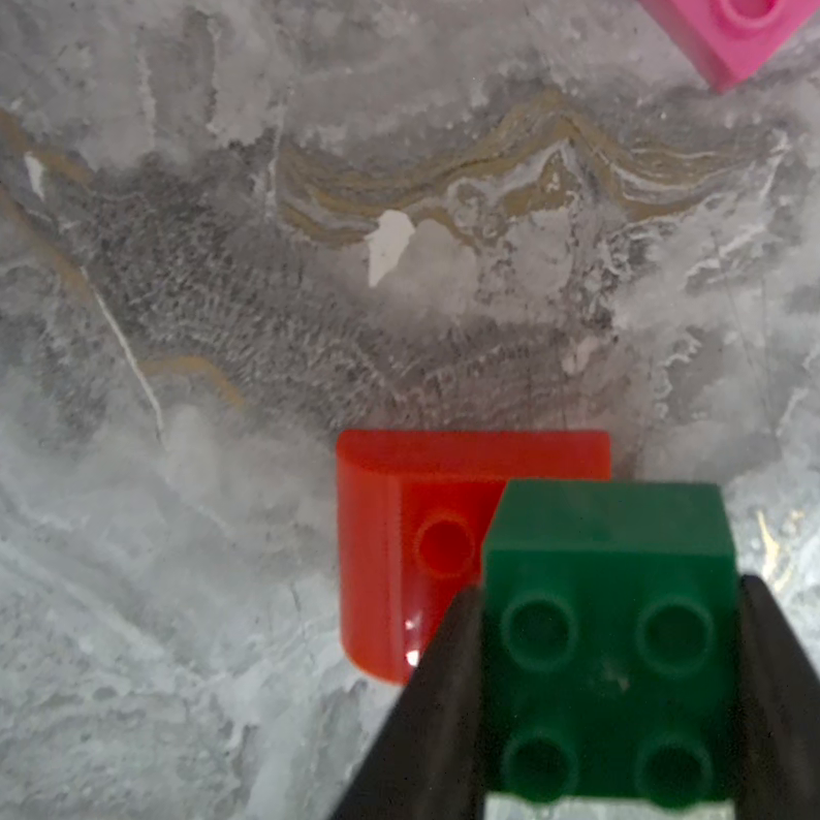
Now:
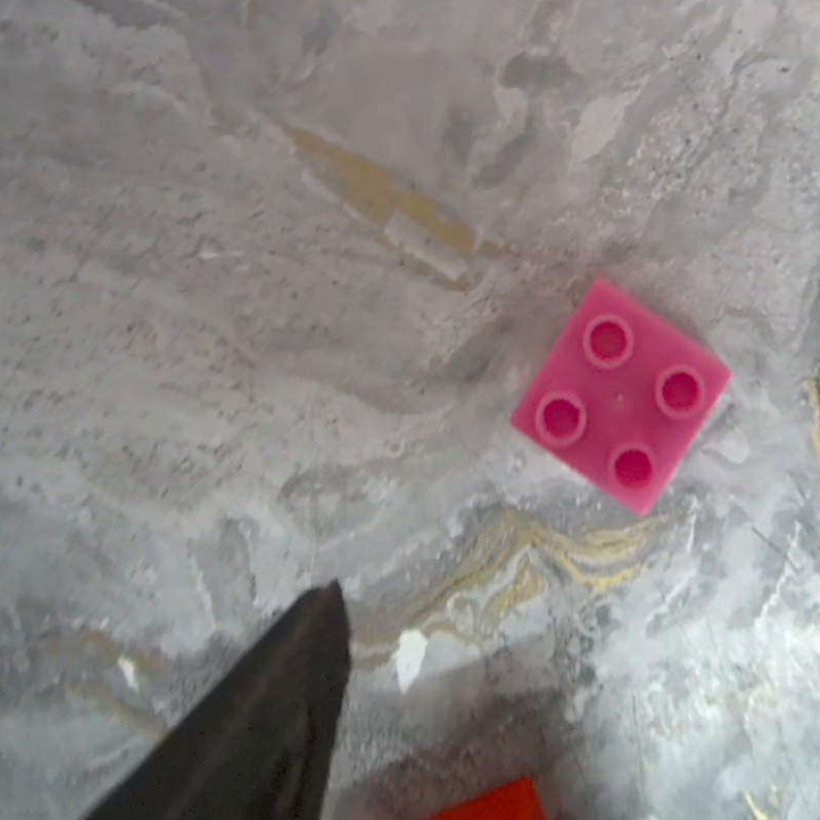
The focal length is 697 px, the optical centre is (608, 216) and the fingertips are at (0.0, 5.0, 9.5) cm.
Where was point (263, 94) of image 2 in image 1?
out of view
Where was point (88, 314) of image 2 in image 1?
out of view
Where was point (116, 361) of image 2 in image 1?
out of view
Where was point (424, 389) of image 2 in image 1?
out of view
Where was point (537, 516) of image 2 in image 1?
[583, 108]
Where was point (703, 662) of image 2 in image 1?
[746, 341]
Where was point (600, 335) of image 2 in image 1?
out of view
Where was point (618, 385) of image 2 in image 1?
out of view
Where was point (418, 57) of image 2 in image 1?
out of view
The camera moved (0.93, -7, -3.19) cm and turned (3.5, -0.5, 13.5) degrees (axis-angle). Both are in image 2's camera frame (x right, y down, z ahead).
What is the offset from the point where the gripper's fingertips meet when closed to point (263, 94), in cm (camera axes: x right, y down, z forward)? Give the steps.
Same point in image 1: out of view, so can't triangulate
Depth by eye ≈ 15.0 cm
Right of the camera = (x - centre x) * depth / focal length = (263 - 608) * 15.0 / 697 = -7.4 cm
Down from the camera = (y - centre y) * depth / focal length = (94 - 216) * 15.0 / 697 = -2.6 cm
Offset = (right, down, depth) - fingertips = (-7.4, -2.6, 15.0) - (0.0, 5.0, 9.5) = (-7.4, -7.6, 5.5) cm
Between the fingers? no
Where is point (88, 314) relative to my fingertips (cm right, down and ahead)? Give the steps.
Same point in image 1: out of view, so can't triangulate
Depth by eye ≈ 15.0 cm
Right of the camera = (x - centre x) * depth / focal length = (88 - 608) * 15.0 / 697 = -11.2 cm
Down from the camera = (y - centre y) * depth / focal length = (314 - 216) * 15.0 / 697 = 2.1 cm
Offset = (right, down, depth) - fingertips = (-11.2, 2.1, 15.0) - (0.0, 5.0, 9.5) = (-11.2, -2.9, 5.5) cm
Between the fingers? no
